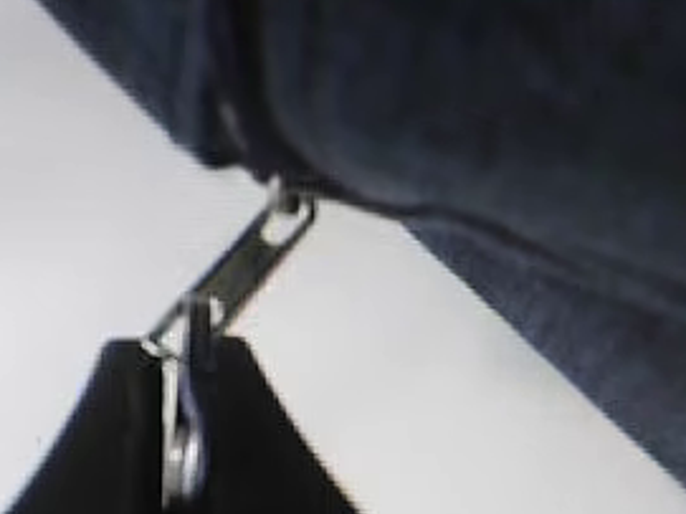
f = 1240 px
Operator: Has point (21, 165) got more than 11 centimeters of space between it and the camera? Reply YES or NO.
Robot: YES
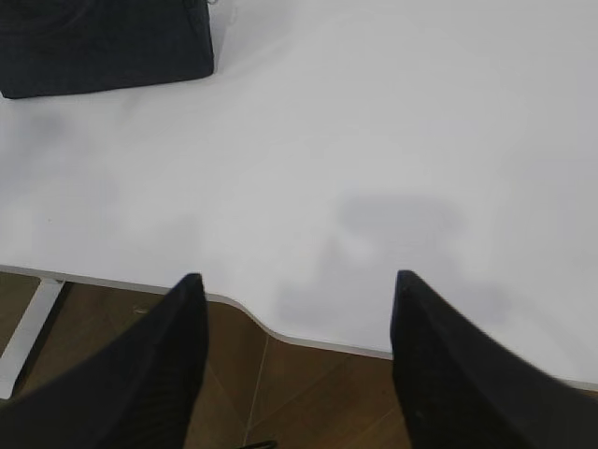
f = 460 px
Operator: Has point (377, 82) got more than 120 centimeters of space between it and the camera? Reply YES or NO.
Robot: NO
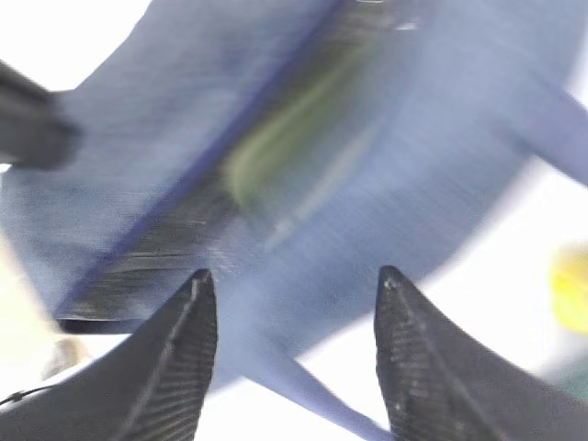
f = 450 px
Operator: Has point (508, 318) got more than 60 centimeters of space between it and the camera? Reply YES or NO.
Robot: NO
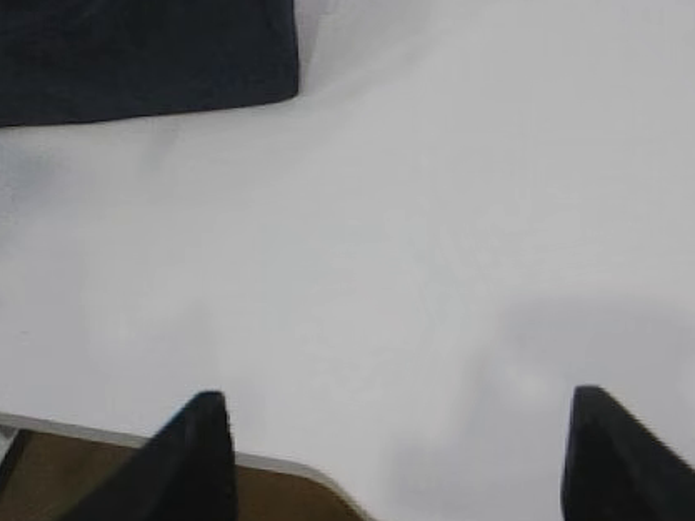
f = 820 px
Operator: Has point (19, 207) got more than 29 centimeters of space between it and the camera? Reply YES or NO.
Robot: YES
